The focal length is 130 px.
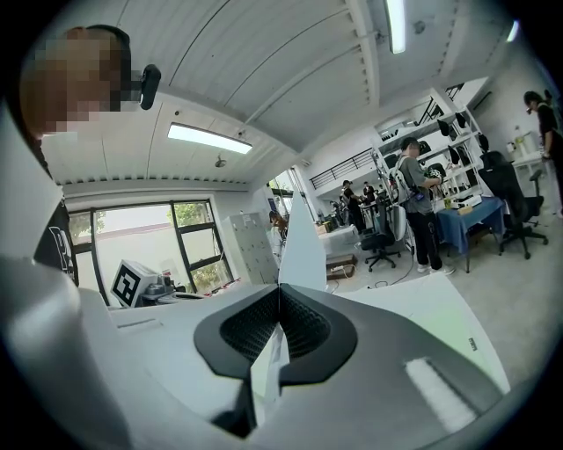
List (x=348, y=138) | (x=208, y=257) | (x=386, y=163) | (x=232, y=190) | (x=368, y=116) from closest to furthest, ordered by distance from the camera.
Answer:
1. (x=386, y=163)
2. (x=368, y=116)
3. (x=208, y=257)
4. (x=232, y=190)
5. (x=348, y=138)

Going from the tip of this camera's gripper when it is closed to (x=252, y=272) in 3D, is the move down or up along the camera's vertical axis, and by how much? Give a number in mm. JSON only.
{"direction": "down", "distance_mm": 1088}

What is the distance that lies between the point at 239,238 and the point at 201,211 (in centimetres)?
129.4

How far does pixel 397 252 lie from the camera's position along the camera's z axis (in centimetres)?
185.5

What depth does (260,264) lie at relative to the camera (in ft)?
9.692

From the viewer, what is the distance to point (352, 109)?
197.3 cm

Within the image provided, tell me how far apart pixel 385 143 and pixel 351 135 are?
6.073m

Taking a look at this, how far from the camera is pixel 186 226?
2564 millimetres

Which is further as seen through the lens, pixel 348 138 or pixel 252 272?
pixel 348 138

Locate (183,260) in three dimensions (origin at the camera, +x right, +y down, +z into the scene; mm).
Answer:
(-2030, 831, 2260)

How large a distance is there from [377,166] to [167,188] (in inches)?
159.80

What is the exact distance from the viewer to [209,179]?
9.456 ft

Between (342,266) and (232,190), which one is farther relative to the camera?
(232,190)

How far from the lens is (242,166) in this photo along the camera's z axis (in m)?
2.913

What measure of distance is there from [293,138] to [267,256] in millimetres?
2764

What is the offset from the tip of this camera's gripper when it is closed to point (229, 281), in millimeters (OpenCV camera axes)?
(-1329, 1483, 2867)

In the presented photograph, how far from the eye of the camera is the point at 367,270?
1.963m

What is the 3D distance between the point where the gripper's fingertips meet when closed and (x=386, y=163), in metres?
2.397

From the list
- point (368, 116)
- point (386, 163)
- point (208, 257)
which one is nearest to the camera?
point (386, 163)

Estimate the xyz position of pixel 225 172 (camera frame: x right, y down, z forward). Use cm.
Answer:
(-135.3, -111.7, 287.9)

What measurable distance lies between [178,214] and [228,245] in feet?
4.398

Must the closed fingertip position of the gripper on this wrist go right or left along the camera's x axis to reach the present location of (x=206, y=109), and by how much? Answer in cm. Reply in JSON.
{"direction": "left", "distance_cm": 88.4}

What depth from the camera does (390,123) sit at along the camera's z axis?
18.687 feet

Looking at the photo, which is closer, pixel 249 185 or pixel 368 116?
pixel 368 116

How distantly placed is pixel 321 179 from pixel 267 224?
146.31 inches

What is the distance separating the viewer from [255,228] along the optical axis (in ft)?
10.486

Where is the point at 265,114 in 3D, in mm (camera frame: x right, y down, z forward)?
(-272, -1616, 1703)
